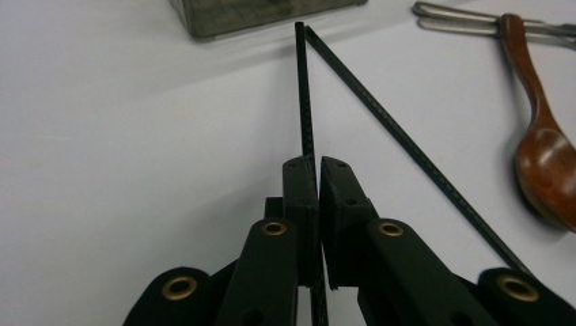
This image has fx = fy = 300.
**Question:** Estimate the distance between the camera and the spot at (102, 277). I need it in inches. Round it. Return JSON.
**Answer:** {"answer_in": 5}

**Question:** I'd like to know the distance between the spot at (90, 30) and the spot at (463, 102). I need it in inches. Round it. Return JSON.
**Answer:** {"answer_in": 10}

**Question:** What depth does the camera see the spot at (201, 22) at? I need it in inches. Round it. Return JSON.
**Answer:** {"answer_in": 7}

